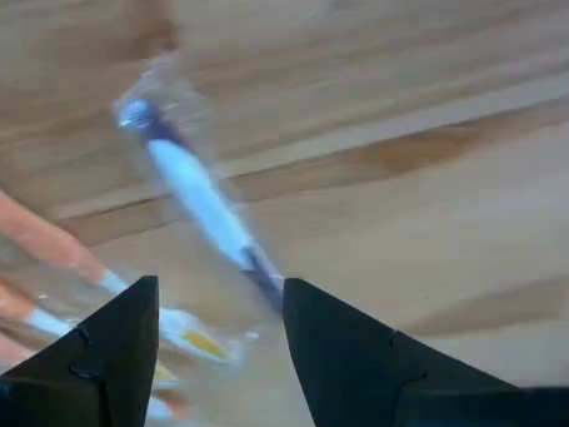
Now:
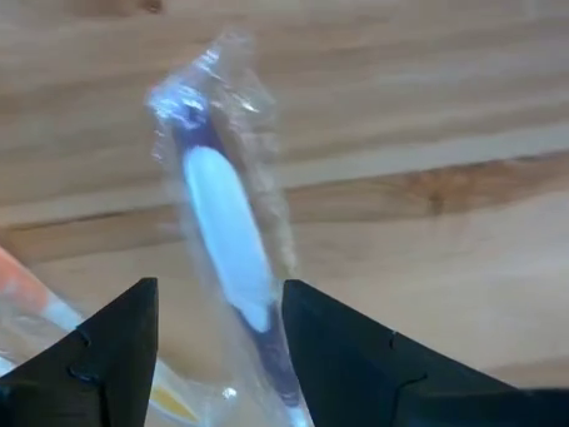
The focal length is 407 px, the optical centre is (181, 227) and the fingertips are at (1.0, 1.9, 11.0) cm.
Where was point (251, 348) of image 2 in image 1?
[260, 298]
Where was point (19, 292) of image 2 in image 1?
[81, 269]
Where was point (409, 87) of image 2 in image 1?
[346, 84]
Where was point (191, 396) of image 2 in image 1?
[219, 337]
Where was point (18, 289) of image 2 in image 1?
[79, 267]
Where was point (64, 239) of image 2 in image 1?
[114, 223]
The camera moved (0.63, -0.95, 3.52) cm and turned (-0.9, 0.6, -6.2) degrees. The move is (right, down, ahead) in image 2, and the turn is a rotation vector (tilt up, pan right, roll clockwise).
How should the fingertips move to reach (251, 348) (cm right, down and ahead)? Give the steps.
In image 1: (260, 298)
Lens distortion: small
With the camera's turn undone = (260, 298) rotated by (0.9, -0.6, 6.2) degrees = (248, 299)
Disparity in y = 299 − 348 = -49 px
Pixels from centre = 299 − 227 = 72 px
Depth = (focal length × move down − pixels from centre × move ahead) ÷ disparity = (407 × (-0.95) − 72 × 3.52) ÷ (-49) = (-386.65 − 253.44) ÷ (-49) = -640.09 ÷ (-49) = 13.1 cm
Right of the camera = (x − centre x) × depth ÷ focal length = (251 − 181) × 13.1 ÷ 407 = 2.3 cm
Down from the camera = (y − centre y) × depth ÷ focal length = (348 − 227) × 13.1 ÷ 407 = 3.9 cm
From the fingertips = (right, down, depth) − fingertips = (2.3, 3.9, 13.1) − (1.0, 1.9, 11.0) = (1.3, 2.0, 2.1) cm
Between the fingers? no
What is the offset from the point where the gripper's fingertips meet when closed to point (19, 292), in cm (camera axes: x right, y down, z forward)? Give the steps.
In image 1: (81, 269)
Lens distortion: small
With the camera's turn undone = (81, 269) rotated by (0.9, -0.6, 6.2) degrees = (73, 251)
Disparity in x = 73 − 19 = 54 px
Pixels from centre = 73 − 181 = -108 px
Depth = (focal length × move right − pixels from centre × move ahead) ÷ disparity = (407 × 0.63 − (-108) × 3.52) ÷ 54 = (256.41 − (-380.16)) ÷ 54 = 636.57 ÷ 54 = 11.8 cm
Right of the camera = (x − centre x) × depth ÷ focal length = (19 − 181) × 11.8 ÷ 407 = -4.7 cm
Down from the camera = (y − centre y) × depth ÷ focal length = (292 − 227) × 11.8 ÷ 407 = 1.9 cm
From the fingertips = (right, down, depth) − fingertips = (-4.7, 1.9, 11.8) − (1.0, 1.9, 11.0) = (-5.7, 0.0, 0.8) cm
Between the fingers? no
